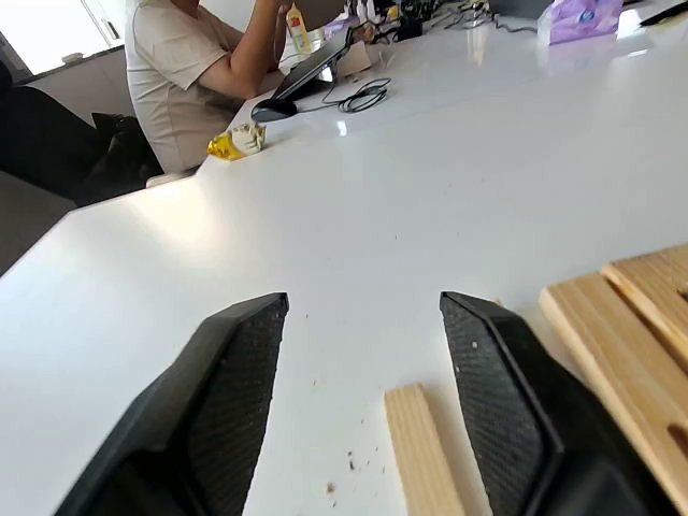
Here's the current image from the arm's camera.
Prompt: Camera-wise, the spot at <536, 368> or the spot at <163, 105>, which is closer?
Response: the spot at <536, 368>

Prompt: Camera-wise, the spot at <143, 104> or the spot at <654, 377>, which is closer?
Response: the spot at <654, 377>

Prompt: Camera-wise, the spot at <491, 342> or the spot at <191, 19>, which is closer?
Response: the spot at <491, 342>

